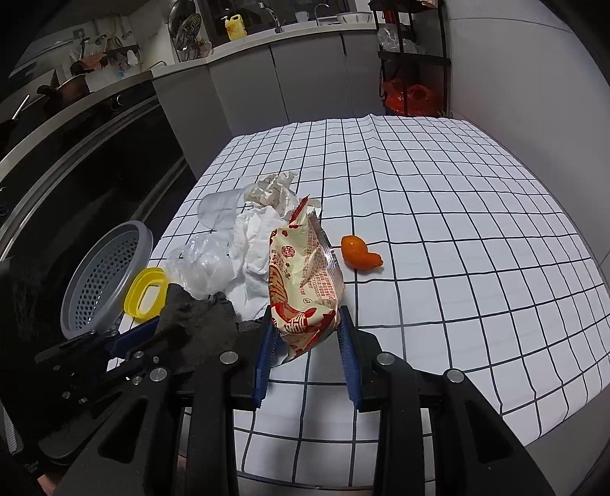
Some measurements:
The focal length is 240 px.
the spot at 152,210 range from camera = 64.5cm.
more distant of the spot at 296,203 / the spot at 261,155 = The spot at 261,155.
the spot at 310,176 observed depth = 35.8cm.
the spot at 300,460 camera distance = 12.4cm.
